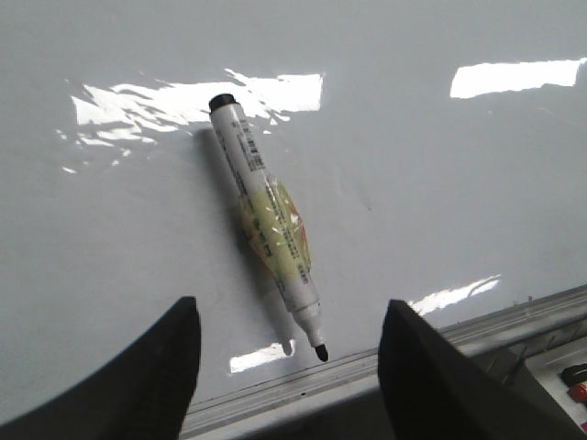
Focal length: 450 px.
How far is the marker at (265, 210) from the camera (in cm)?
21.3
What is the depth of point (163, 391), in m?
0.081
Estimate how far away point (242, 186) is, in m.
0.207
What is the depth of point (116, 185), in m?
0.205
